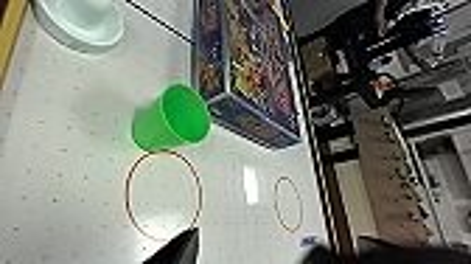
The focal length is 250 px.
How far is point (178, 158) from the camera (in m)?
0.39
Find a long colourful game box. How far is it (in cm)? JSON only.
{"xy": [245, 85], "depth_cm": 44.6}
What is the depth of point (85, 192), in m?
0.28
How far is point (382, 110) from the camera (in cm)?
208.2
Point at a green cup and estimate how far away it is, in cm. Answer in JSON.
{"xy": [178, 122], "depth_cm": 36.8}
